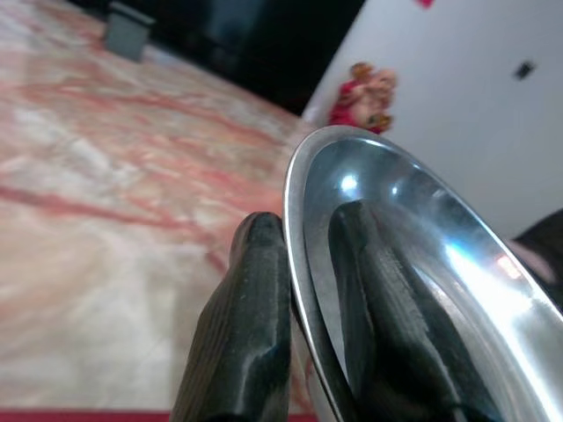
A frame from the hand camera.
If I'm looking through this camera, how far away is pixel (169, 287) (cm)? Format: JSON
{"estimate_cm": 23.8}
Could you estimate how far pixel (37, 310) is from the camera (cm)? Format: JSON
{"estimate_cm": 18.2}
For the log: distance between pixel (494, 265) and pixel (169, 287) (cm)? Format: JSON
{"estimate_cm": 20.5}
